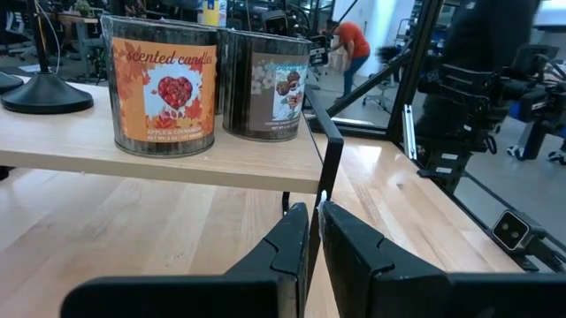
How far is the surface at [192, 73] located from the surface at [319, 158]? Tell me briefly. About 12 centimeters, straight-line.
Check: the surface at [305, 244] nearer than 20 centimeters to camera? Yes or no? Yes
Can you tell if the surface at [195, 54] is closer to the camera than the surface at [68, 271]? Yes or no? Yes
What depth does the camera see the surface at [72, 113] at? Tell me briefly. 26 centimeters.
The surface at [332, 257] is less than 5.5 centimeters from camera, true? Yes or no? No
From where this photo was taken, how far away is the surface at [319, 158]? Tell me briefly. About 24 centimeters.
How far into the scene is the surface at [192, 73], counting from the camera? Tell me briefly. Around 19 centimeters.
Estimate the true distance between the surface at [305, 244] and the surface at [68, 271]. Tell me briefly. roughly 31 centimeters
